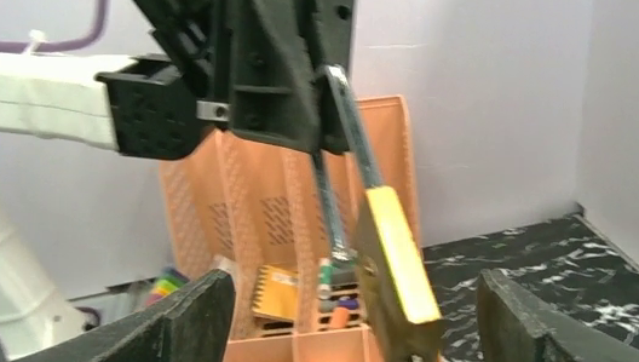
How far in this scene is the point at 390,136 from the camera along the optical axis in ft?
2.44

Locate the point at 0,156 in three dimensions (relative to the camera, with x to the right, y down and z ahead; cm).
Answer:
(-43.8, -3.1, 78.2)

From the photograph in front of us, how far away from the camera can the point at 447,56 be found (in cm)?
79.0

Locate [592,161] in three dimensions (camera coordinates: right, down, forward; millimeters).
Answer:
(467, -34, 853)

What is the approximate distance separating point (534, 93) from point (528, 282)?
0.31m

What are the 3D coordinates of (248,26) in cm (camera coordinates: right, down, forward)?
(-3.2, -7.2, 25.8)

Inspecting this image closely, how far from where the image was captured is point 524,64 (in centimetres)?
81.0

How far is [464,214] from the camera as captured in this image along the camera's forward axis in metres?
0.91

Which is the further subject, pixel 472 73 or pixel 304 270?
pixel 472 73

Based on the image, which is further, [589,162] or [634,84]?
[589,162]

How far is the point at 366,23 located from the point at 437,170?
0.27m

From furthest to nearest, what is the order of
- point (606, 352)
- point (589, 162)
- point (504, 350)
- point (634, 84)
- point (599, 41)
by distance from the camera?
point (589, 162) > point (599, 41) > point (634, 84) > point (504, 350) > point (606, 352)

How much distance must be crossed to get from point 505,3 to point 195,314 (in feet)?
2.53

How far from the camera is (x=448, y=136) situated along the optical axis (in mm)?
844

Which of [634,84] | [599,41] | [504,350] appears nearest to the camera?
[504,350]

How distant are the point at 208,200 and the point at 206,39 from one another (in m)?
0.47

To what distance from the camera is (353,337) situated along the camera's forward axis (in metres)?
0.59

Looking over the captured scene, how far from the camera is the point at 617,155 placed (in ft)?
2.58

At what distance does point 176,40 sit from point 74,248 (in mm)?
620

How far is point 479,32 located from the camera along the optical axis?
781 mm

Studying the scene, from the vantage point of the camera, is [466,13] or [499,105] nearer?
[466,13]

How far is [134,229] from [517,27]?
2.186 feet

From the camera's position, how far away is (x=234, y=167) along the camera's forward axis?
0.74 metres
